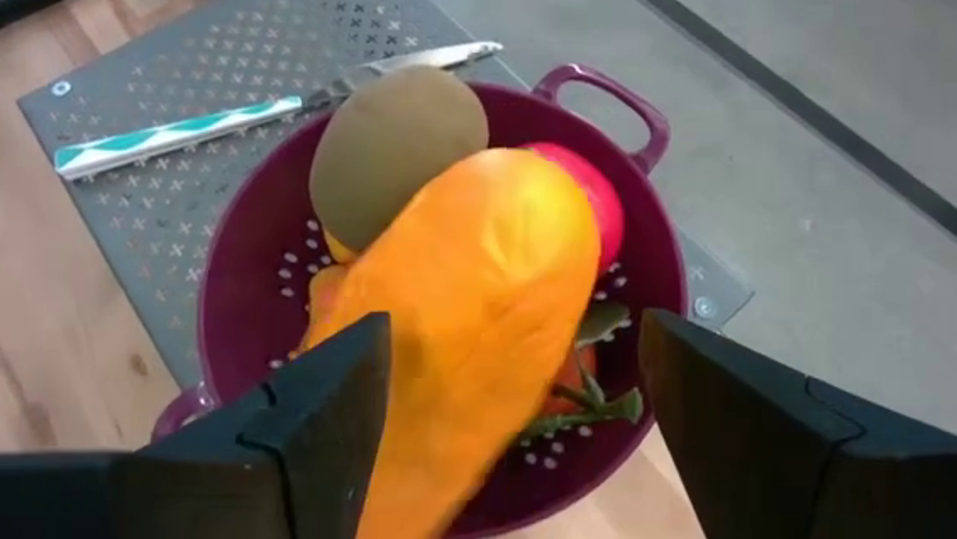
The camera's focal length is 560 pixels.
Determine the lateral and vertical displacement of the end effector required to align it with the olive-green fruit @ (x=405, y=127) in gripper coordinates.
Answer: left by 3.1 centimeters and up by 3.1 centimeters
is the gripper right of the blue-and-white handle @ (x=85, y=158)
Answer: yes
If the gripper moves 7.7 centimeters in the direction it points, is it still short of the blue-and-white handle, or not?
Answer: yes
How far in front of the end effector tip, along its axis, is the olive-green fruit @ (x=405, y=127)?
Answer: 6.9 centimeters
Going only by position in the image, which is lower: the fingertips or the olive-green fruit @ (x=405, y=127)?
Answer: the fingertips
